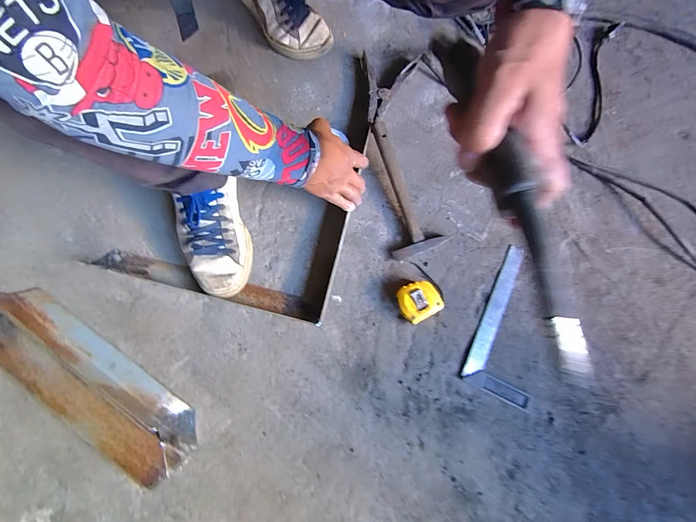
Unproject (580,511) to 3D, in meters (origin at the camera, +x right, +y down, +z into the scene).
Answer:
(0.349, 0.377, 0.458)

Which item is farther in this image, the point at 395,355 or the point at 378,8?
the point at 378,8

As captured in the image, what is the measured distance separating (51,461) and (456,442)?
61.1 cm

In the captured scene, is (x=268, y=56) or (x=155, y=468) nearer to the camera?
(x=155, y=468)

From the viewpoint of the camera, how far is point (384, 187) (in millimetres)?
554

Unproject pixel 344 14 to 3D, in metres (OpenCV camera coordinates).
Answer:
(-0.007, -0.507, 0.626)

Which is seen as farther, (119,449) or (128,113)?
(119,449)

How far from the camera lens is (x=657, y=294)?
0.529 metres

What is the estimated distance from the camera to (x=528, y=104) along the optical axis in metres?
0.204

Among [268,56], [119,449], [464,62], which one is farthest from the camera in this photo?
[268,56]

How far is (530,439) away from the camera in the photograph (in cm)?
47.5

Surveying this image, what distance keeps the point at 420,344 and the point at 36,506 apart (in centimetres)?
61.7

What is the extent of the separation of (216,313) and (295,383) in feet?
0.564

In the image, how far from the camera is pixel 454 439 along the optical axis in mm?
472

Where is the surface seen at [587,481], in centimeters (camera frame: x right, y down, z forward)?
(36.7, 33.8, 46.6)

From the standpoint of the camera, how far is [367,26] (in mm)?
626

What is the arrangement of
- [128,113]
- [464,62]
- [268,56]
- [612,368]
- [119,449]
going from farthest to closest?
1. [268,56]
2. [612,368]
3. [119,449]
4. [464,62]
5. [128,113]

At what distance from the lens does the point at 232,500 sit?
17.73 inches

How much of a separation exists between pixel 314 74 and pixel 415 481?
735 millimetres

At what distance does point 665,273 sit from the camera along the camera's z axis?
53.5 cm

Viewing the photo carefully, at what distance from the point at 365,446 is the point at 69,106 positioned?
0.512 metres

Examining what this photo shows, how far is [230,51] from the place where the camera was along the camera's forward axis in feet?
1.969

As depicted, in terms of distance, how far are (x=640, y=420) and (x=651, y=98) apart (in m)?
0.612
